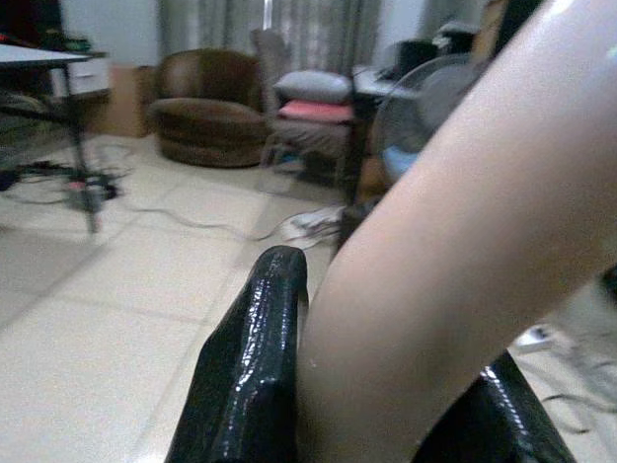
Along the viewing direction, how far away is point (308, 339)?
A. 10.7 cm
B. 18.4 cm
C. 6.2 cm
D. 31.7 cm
C
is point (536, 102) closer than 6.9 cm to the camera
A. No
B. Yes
B
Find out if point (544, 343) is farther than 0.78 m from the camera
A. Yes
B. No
A
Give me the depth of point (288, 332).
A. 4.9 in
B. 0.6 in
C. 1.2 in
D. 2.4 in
D
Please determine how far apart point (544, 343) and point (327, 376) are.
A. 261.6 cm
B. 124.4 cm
B
